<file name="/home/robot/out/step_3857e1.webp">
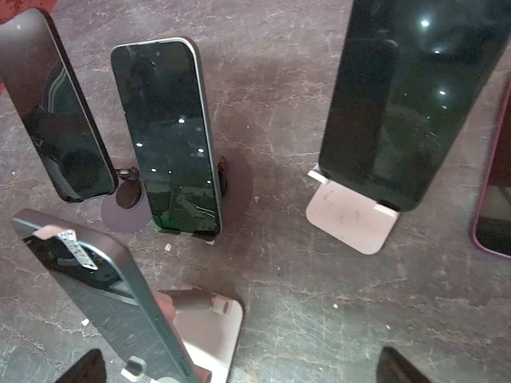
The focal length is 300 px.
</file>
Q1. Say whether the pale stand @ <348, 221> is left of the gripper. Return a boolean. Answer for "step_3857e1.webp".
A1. false

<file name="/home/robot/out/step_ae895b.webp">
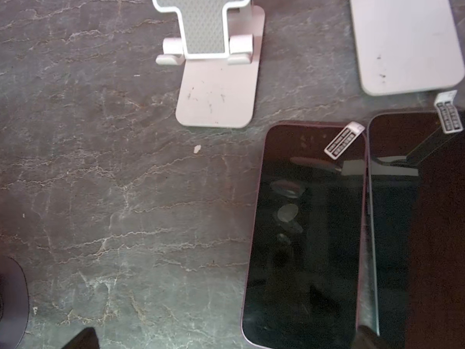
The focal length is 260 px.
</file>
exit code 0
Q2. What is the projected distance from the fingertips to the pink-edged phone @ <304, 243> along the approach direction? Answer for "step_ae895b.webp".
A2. 8.2 cm

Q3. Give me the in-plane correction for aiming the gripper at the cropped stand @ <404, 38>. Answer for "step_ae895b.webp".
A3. right 13.6 cm; up 10.0 cm

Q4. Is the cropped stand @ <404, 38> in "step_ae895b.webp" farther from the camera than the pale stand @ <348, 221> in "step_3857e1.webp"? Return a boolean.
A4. false

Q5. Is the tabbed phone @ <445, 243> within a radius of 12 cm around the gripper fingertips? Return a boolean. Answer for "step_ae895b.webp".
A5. false

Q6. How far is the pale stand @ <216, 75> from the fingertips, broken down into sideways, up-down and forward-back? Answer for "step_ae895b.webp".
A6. left 0.6 cm; up 7.6 cm; forward 18.0 cm

